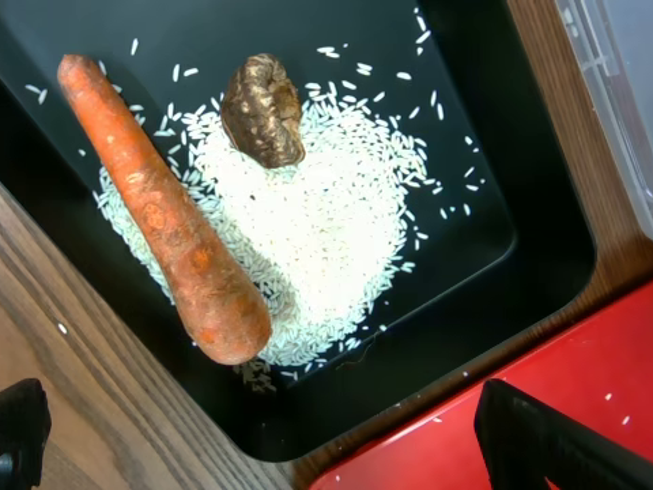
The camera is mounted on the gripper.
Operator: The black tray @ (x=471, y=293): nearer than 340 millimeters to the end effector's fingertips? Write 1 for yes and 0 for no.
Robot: 1
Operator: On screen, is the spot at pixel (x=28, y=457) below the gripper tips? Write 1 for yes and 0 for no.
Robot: 1
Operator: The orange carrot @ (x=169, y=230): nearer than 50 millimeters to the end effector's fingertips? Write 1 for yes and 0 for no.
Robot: 0
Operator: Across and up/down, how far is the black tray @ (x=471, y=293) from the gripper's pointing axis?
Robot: right: 107 millimeters, then down: 50 millimeters
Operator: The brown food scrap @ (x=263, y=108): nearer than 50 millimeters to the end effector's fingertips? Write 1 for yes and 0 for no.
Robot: 0
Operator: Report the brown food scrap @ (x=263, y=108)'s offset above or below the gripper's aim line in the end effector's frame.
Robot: up: 47 millimeters
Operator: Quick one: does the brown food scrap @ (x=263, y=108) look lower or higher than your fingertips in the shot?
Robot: higher
